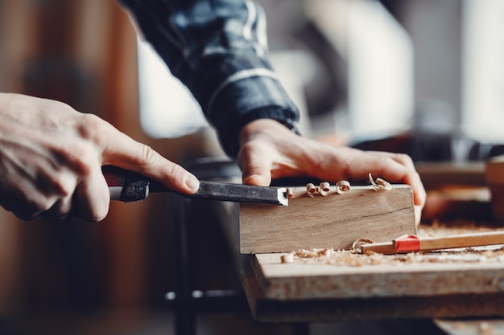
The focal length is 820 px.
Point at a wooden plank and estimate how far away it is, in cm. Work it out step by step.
Position in the image: (327, 220)
Edges: (240, 231), (412, 209)
Size in pixels = √((412 − 240)² + (231 − 209)²) = 173 px
Physical size ≈ 14.3 cm
Distance = focal length × physical size ÷ size in pixels = 820 × 14.3 ÷ 173 = 67.8 cm
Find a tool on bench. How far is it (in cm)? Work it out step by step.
Position in the image: (208, 189)
Edges: (108, 183), (287, 198)
Size in pixels = √((287 − 108)² + (198 − 183)²) = 180 px
Physical size ≈ 14.3 cm
Distance = focal length × physical size ÷ size in pixels = 820 × 14.3 ÷ 180 = 65.1 cm
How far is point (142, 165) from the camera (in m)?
0.65
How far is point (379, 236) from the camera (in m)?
0.68
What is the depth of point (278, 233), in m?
0.67
